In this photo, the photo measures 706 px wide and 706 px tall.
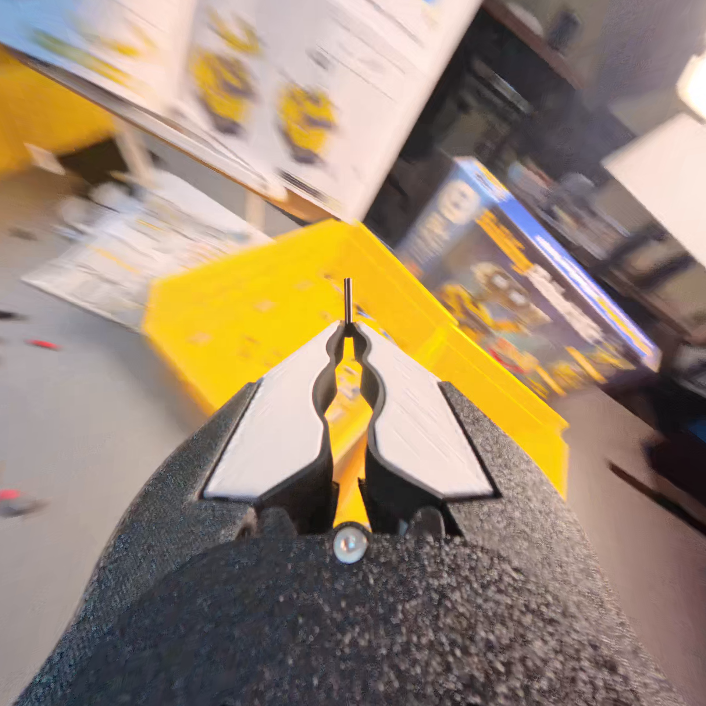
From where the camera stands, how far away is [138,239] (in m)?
0.360

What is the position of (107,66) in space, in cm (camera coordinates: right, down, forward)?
(-18.0, -21.0, 21.7)

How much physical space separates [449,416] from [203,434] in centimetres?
6.6

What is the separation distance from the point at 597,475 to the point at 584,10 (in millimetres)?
1676

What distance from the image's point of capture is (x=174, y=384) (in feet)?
1.023

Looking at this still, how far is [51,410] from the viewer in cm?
25.9

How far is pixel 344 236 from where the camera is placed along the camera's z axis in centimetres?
43.9

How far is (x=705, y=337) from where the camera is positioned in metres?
1.515

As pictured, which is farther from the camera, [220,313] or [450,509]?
[220,313]

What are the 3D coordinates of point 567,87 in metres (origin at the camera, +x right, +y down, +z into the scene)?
(0.791, -0.980, 1.094)

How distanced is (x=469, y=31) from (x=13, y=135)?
152.1 cm

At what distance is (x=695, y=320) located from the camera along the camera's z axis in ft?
5.022

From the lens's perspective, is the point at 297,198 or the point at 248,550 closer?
the point at 248,550

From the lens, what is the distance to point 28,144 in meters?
0.347

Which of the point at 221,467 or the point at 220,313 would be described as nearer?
the point at 221,467

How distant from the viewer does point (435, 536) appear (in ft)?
0.174

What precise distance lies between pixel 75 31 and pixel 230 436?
322 mm

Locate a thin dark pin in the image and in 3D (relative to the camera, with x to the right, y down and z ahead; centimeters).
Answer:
[348, 302], at (-0.3, -2.6, 15.2)
